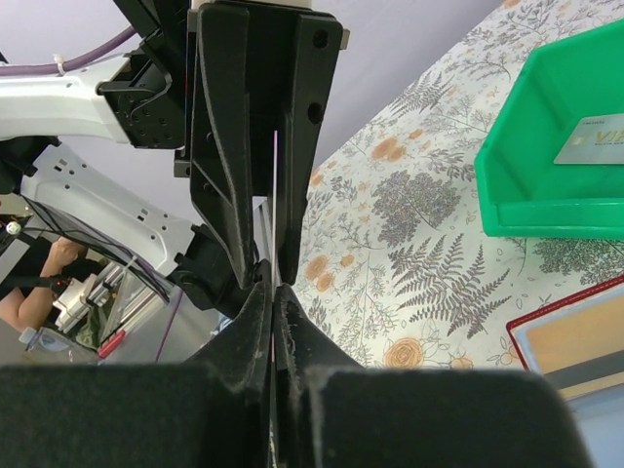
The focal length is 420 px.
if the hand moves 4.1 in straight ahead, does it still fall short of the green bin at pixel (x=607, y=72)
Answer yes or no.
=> Yes.
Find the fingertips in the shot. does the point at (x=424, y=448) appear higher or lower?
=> Lower.
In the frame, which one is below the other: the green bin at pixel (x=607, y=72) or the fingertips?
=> The fingertips.
